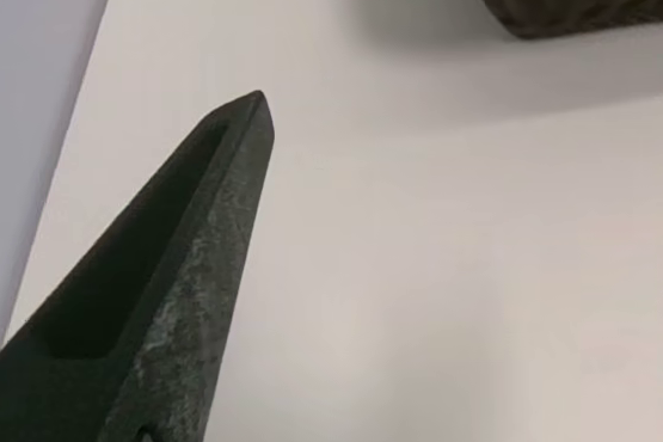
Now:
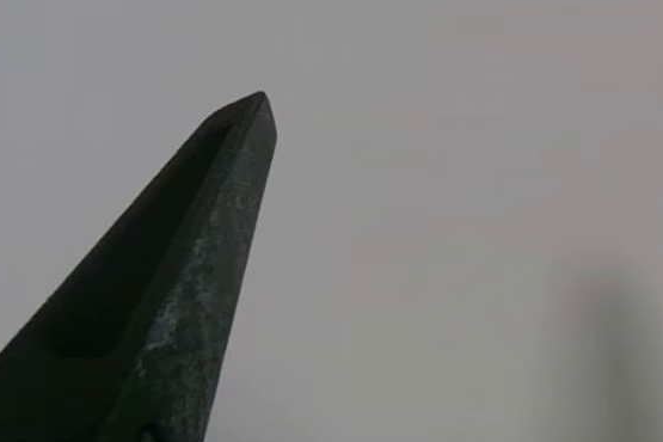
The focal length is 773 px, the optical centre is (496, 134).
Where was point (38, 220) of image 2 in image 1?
out of view
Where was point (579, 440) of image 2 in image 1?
out of view
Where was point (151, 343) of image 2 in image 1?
on the gripper
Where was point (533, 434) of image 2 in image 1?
out of view
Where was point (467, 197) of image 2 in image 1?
out of view
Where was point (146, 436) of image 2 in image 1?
on the gripper
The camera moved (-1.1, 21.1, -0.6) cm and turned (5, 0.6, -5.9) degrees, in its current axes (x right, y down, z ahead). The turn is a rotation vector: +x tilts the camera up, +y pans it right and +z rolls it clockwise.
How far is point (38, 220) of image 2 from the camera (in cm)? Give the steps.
Match in image 1: out of view, so can't triangulate
Estimated depth ≈ 22.5 cm
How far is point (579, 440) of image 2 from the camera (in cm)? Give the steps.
Match in image 1: out of view, so can't triangulate
Estimated depth ≈ 17.3 cm
